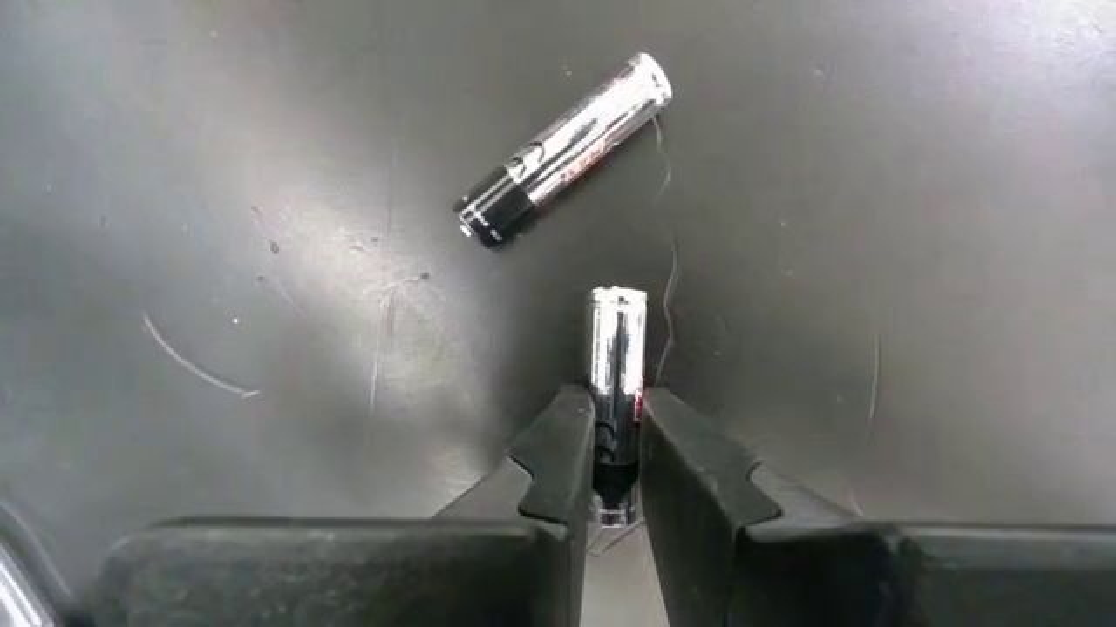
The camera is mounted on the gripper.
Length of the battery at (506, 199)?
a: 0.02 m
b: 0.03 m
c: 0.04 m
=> c
